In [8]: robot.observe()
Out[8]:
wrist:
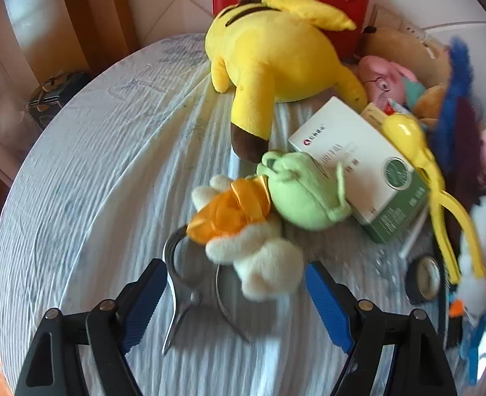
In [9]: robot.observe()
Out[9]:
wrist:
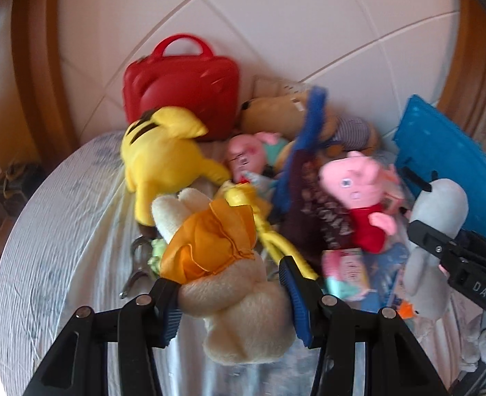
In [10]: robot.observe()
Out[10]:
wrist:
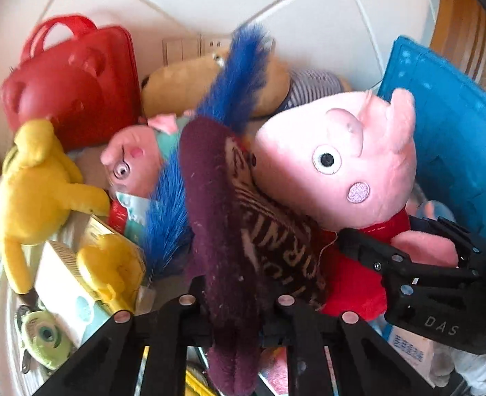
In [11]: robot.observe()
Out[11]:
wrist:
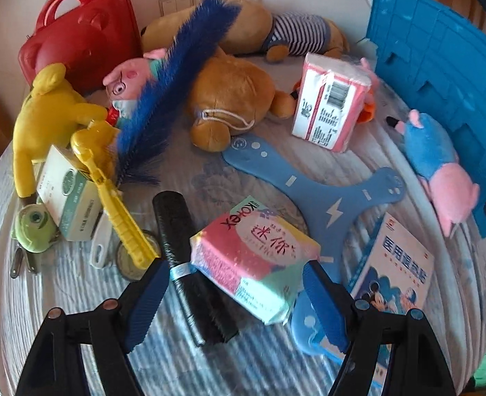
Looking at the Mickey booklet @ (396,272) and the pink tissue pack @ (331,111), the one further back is the pink tissue pack.
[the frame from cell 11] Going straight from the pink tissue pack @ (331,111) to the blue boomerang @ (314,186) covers 3.6 in.
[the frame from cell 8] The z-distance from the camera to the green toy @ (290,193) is 5.9 in.
